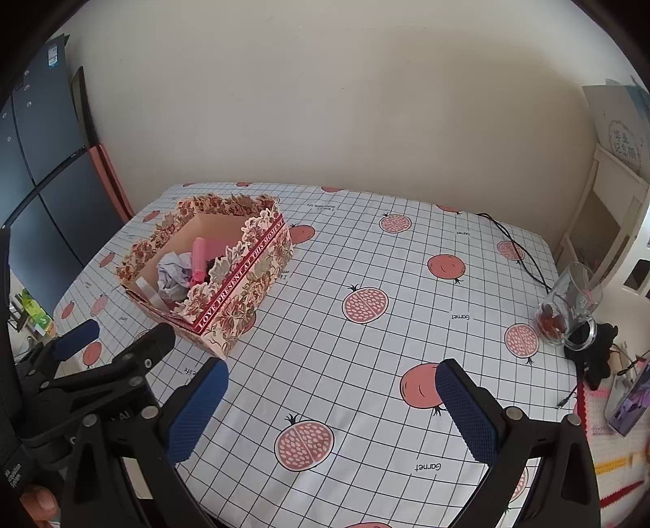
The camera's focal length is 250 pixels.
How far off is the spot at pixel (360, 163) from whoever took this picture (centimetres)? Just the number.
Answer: 59.3
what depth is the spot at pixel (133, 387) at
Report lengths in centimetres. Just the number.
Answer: 8.0
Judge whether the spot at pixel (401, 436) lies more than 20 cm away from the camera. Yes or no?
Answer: yes
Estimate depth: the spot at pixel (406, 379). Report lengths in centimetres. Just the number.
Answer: 28.7
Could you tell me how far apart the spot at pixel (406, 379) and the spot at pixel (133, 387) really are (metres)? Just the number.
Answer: 0.286
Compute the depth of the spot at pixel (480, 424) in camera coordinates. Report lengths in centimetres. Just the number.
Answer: 6.8
